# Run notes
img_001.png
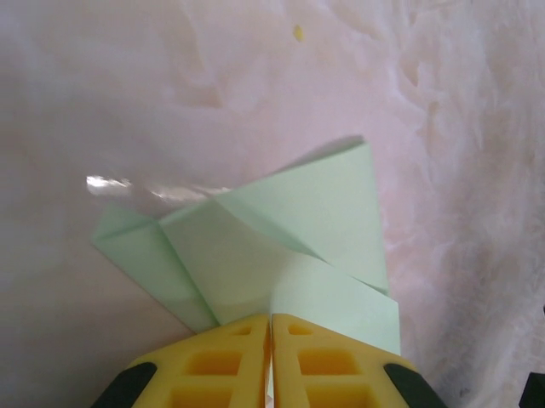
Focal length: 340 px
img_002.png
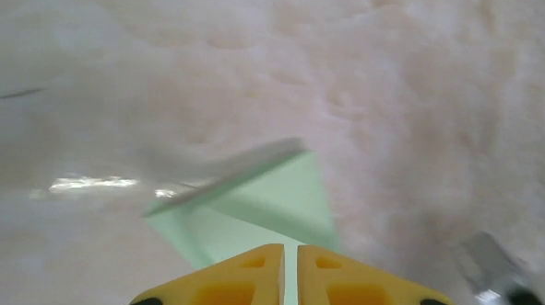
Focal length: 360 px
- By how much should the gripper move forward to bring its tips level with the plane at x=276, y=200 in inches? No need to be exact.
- About 3 inches.
